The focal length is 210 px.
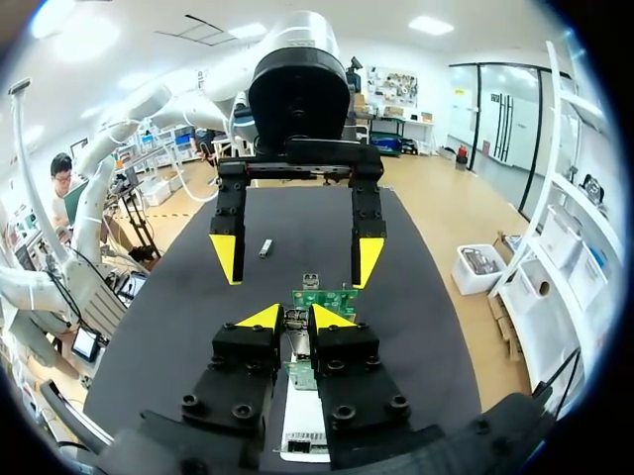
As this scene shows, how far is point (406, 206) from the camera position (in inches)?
80.58

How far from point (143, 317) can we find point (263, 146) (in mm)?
428

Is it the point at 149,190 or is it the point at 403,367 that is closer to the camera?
the point at 403,367

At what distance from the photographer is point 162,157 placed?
387.6cm

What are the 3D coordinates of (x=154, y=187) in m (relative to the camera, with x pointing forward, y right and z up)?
(2.635, -2.384, 0.704)

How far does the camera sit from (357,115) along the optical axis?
6.842 feet

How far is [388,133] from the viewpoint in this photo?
3593mm

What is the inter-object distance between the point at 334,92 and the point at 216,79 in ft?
0.780

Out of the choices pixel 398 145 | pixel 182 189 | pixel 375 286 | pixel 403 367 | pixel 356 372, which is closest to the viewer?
pixel 356 372

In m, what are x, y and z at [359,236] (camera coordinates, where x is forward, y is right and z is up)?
(0.144, 0.038, -0.003)

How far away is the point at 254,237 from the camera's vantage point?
1.712ft

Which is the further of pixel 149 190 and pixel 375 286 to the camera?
pixel 149 190

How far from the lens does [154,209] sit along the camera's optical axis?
2.479 meters

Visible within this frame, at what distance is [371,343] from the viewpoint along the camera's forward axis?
0.234ft

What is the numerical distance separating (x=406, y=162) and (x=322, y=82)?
3.717 metres

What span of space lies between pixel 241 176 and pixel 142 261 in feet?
6.576

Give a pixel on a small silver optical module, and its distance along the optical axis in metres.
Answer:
(294, 322), 0.120 metres

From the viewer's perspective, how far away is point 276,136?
15.5 cm
